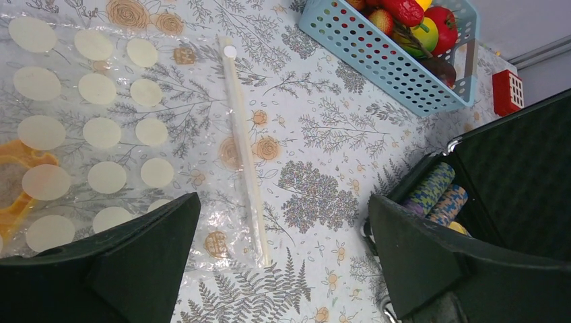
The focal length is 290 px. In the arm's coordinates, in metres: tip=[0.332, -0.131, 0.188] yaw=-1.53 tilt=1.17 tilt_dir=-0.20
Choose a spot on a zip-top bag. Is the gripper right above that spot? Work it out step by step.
Zip-top bag: pixel (87, 128)
Spot straight below the gripper: (200, 216)
Error right in the image ≈ -0.110 m
Error up in the image ≈ 0.075 m
Image right, in the arm's axes = (cos(yaw), sin(yaw)) = (cos(-1.53), sin(-1.53)) = (0.041, -0.999)
Image up, in the arm's axes = (-sin(yaw), cos(yaw)) = (0.999, 0.041)
Move = error right · image right + error up · image up = -0.110 · (0.041, -0.999) + 0.075 · (0.999, 0.041) = (0.070, 0.113) m
Target = tip + move = (0.332, -0.131) + (0.070, 0.113) = (0.402, -0.018) m
Length of the move = √(0.070² + 0.113²) = 0.133 m
Lined up (within 0.02 m)? 0.133 ≥ 0.02, so no
